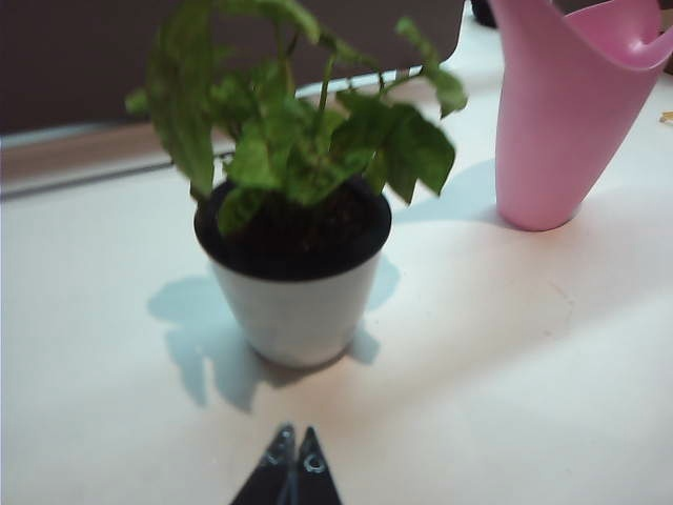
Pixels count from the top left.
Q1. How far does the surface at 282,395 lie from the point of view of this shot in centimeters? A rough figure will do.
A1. 36 cm.

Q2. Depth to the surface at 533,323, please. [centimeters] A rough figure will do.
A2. 42 cm.

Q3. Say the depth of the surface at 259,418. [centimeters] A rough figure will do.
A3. 35 cm.

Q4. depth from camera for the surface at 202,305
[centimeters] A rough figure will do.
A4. 43 cm.

